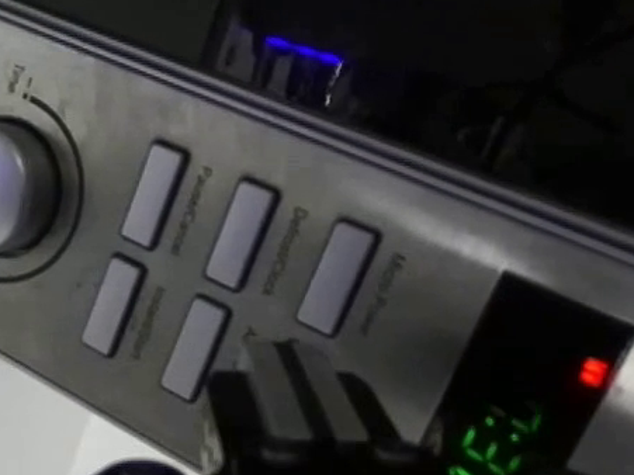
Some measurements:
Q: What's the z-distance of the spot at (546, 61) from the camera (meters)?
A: 0.185 m.
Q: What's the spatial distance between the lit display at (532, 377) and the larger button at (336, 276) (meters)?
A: 0.040 m.
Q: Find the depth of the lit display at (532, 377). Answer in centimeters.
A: 18.8 cm.
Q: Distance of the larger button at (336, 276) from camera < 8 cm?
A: Nope.
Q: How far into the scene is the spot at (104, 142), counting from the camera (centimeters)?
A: 20.9 cm.
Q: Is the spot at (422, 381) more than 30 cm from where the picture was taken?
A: Nope.
